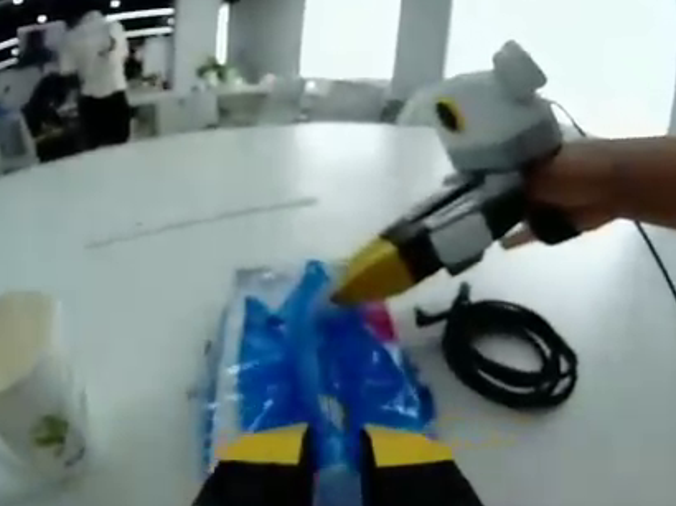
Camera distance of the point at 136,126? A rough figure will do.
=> 100in
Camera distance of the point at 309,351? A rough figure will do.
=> 7in
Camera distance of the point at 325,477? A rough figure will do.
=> 4in
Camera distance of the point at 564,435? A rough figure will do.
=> 6in
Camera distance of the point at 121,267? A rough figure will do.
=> 11in
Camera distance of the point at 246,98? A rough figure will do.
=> 115in
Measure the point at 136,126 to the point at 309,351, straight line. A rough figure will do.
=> 124in
